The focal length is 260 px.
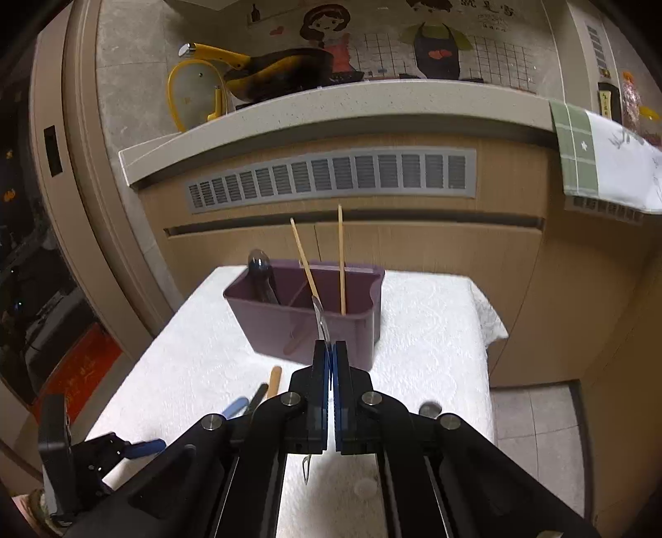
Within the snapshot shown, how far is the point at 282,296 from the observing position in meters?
0.363

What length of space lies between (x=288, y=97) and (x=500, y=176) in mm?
359

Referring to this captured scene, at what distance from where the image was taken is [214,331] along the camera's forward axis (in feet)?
1.321

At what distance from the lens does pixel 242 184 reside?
0.455 m

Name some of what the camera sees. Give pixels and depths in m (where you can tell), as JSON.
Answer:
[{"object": "green-and-white towel", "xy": [600, 157]}, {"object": "pan", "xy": [281, 72], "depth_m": 0.448}, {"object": "metal utensil", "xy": [320, 318]}, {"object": "grey vent", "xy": [331, 177], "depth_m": 0.408}]

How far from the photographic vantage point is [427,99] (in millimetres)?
271

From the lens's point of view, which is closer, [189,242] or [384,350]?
[384,350]

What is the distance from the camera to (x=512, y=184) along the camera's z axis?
12.55 inches

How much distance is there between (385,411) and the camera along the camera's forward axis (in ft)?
0.242

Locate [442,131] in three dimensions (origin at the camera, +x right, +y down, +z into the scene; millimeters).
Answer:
(173, -229, 313)

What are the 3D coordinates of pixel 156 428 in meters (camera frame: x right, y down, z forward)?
(-0.240, 0.205, 0.247)

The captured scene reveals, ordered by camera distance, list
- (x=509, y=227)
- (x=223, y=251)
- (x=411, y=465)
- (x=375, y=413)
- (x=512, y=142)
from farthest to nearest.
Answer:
(x=223, y=251) → (x=509, y=227) → (x=512, y=142) → (x=375, y=413) → (x=411, y=465)

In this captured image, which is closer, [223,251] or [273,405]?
[273,405]

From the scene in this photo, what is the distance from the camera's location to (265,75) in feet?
1.466

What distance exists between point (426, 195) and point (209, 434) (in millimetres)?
419

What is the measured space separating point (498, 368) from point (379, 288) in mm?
569

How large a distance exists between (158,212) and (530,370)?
3.749ft

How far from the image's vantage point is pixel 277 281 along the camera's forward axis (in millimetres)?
353
